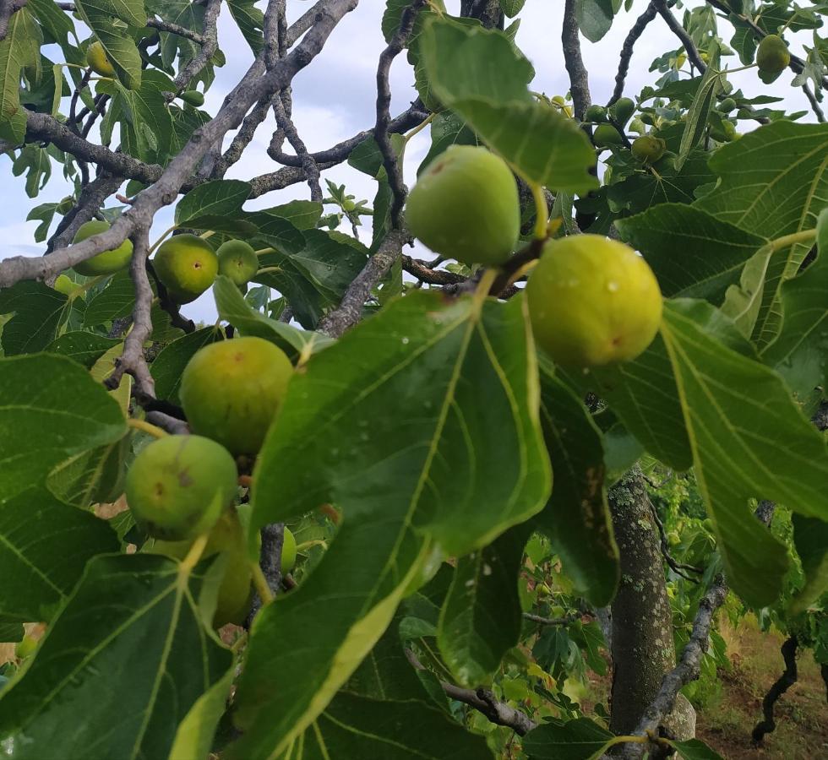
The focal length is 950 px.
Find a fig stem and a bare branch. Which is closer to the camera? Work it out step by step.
Fig stem: at (540, 211), depth: about 35.6 cm
Bare branch: at (139, 325), depth: about 48.5 cm
Compare the depths: 35.6 < 48.5
Closer to the camera: fig stem
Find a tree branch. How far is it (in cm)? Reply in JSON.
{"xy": [363, 285], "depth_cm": 59.8}
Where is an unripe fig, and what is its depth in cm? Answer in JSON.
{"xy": [593, 301], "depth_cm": 32.6}
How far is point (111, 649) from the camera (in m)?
0.356
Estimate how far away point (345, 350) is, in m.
0.336
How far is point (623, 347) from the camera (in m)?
0.337
